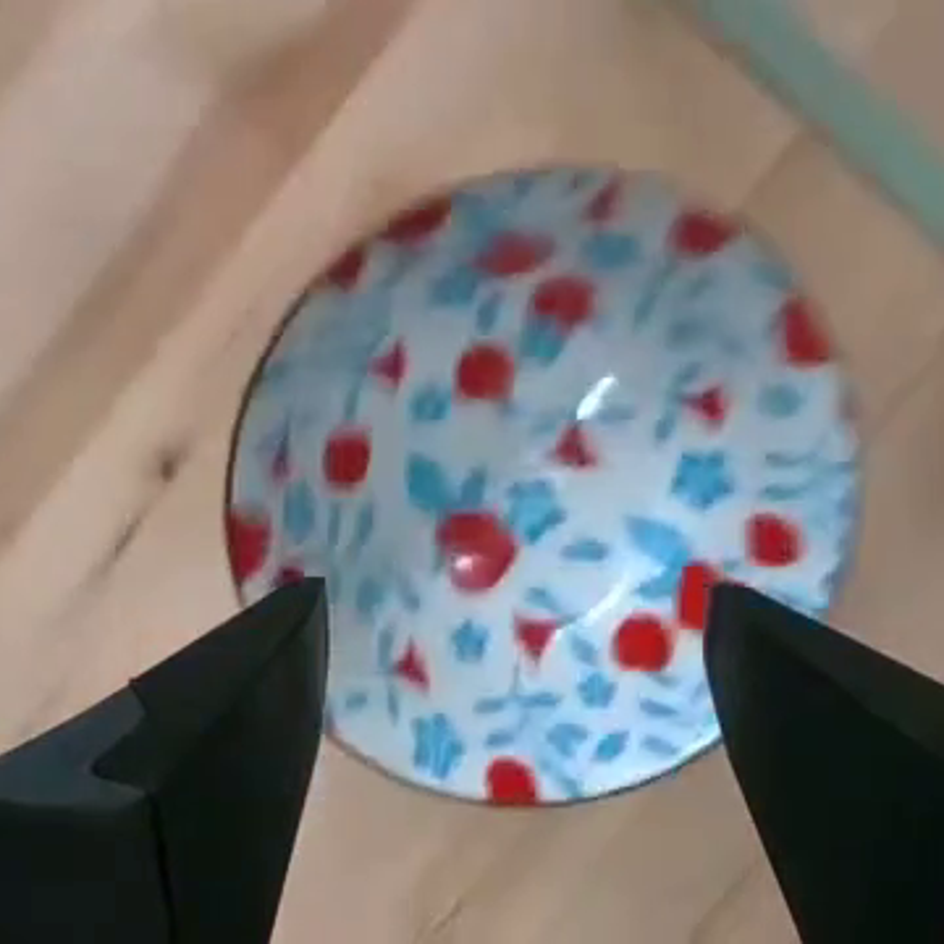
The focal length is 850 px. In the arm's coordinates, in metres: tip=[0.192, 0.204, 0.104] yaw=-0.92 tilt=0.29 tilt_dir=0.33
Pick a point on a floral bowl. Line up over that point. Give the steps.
Floral bowl: at (546, 473)
Going straight down, the gripper lands at: (467, 533)
Gap right in the image ≈ 0.018 m
Gap up in the image ≈ 0.014 m
Image right, in the arm's axes = (cos(yaw), sin(yaw)) = (cos(-0.92), sin(-0.92)) = (0.606, -0.796)
Image up, in the arm's axes = (-sin(yaw), cos(yaw)) = (0.796, 0.606)
Move = gap right × image right + gap up × image up = 0.018 × (0.606, -0.796) + 0.014 × (0.796, 0.606) = (0.022, -0.006) m
New position = tip + move = (0.192, 0.204) + (0.022, -0.006) = (0.214, 0.198) m
Length of the move = √(0.022² + (-0.006)²) = 0.023 m
Lined up before the move (within 0.02 m)? 0.023 ≥ 0.02, so no
